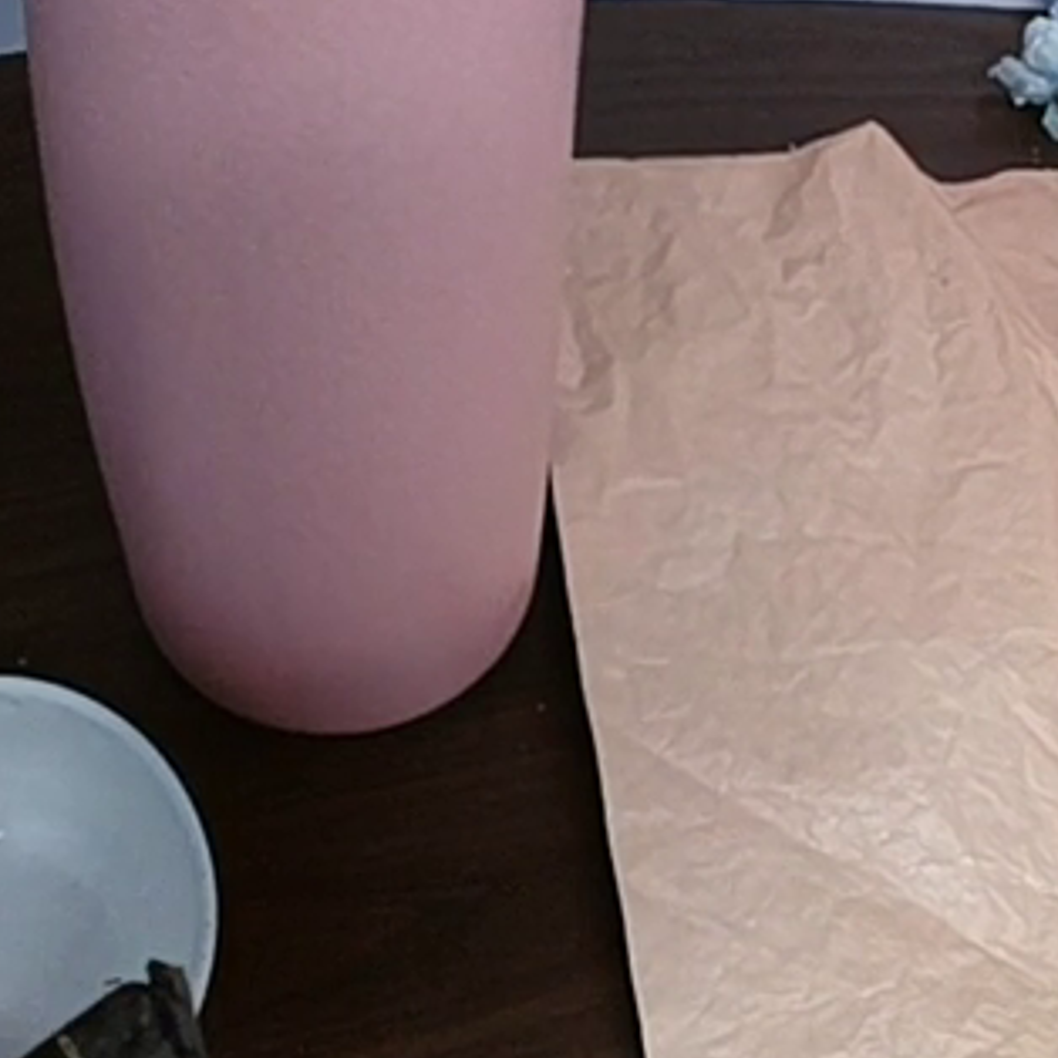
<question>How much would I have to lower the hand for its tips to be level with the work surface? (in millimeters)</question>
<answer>204 millimetres.</answer>
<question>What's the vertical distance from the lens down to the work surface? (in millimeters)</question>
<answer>308 millimetres.</answer>
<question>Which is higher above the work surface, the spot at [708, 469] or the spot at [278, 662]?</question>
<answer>The spot at [278, 662].</answer>
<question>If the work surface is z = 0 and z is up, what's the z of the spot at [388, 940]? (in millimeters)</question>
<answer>0 millimetres.</answer>
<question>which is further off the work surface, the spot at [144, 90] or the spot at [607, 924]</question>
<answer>The spot at [144, 90].</answer>
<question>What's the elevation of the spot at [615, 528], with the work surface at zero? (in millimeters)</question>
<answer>21 millimetres.</answer>
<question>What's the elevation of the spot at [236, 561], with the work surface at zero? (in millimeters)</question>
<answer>94 millimetres.</answer>
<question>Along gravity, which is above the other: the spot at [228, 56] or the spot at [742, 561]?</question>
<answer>The spot at [228, 56].</answer>
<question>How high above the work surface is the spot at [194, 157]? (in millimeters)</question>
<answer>199 millimetres.</answer>
